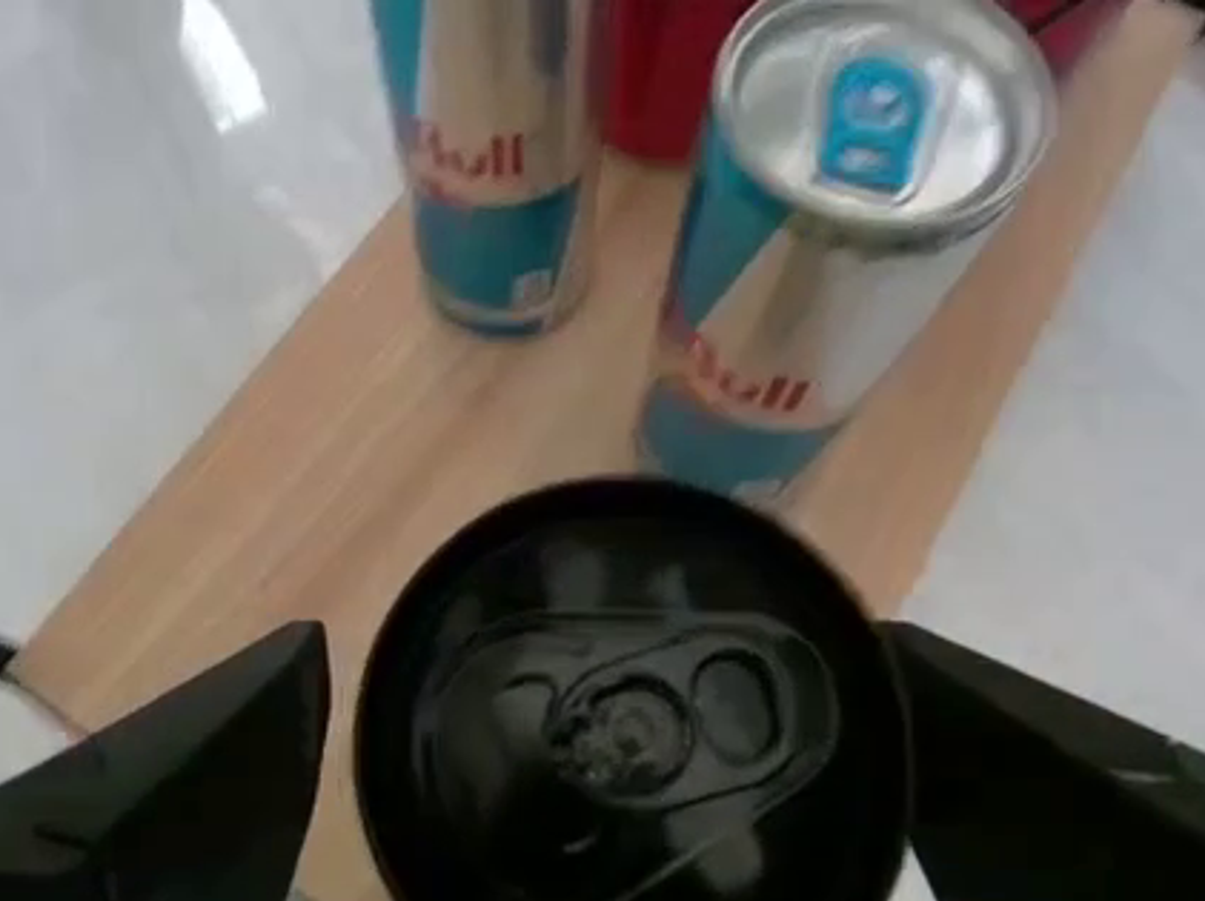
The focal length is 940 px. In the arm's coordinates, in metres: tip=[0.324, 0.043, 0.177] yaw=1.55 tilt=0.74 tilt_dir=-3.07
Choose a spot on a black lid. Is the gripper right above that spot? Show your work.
Black lid: at (616, 713)
Where the gripper would land: (608, 673)
Error right in the image ~ 0.001 m
Error up in the image ~ -0.005 m
Image right, in the arm's axes = (cos(yaw), sin(yaw)) = (cos(1.55), sin(1.55)) = (0.021, 1.000)
Image up, in the arm's axes = (-sin(yaw), cos(yaw)) = (-1.000, 0.021)
Move = error right * image right + error up * image up = 0.001 * (0.021, 1.000) + (-0.005) * (-1.000, 0.021) = (0.005, 0.001) m
Goal = tip + move = (0.324, 0.043) + (0.005, 0.001) = (0.329, 0.044) m
Distance to move = sqrt(0.005**2 + 0.001**2) = 0.005 m
Lined up (within 0.02 m)? 0.005 < 0.02, so yes
